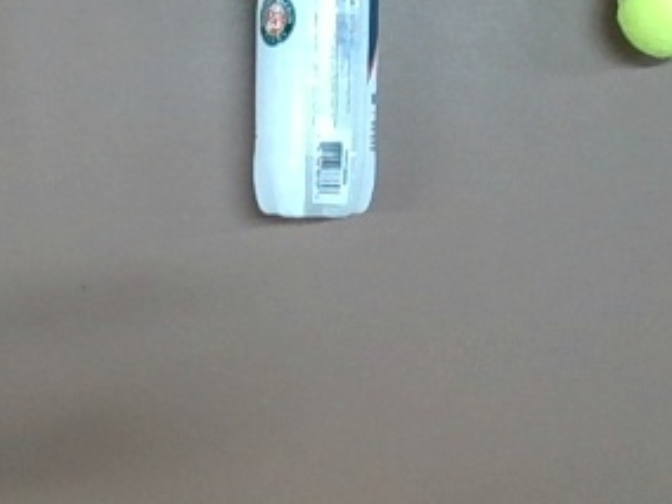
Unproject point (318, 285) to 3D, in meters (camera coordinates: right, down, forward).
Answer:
(-0.014, 0.023, 0.630)

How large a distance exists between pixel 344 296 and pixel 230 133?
13.4 centimetres

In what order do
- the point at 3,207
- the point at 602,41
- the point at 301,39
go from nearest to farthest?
the point at 301,39
the point at 3,207
the point at 602,41

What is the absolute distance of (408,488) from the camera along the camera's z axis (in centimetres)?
65.7

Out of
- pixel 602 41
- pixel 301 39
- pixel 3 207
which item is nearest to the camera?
pixel 301 39

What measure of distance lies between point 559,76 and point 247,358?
0.276m

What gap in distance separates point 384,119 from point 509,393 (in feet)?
0.687

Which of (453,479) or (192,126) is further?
(453,479)

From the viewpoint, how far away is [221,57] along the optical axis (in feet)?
1.978

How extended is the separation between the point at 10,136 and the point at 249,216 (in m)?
0.168

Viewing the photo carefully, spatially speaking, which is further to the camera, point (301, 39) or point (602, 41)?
point (602, 41)

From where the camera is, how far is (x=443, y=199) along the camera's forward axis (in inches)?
24.96

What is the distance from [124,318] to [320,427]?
158 millimetres

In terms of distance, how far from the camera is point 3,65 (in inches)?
22.97

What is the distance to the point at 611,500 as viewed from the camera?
678 millimetres

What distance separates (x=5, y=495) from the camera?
2.035 feet

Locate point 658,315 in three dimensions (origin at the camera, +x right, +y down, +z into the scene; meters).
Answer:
(0.218, 0.046, 0.663)

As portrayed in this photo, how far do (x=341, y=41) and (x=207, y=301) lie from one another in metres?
0.195

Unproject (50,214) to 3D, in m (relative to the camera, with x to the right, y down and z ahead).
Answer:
(-0.192, -0.026, 0.600)

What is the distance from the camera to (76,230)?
60.3cm

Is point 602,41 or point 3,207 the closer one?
point 3,207

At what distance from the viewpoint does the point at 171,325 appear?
621 millimetres

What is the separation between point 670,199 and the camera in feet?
2.143
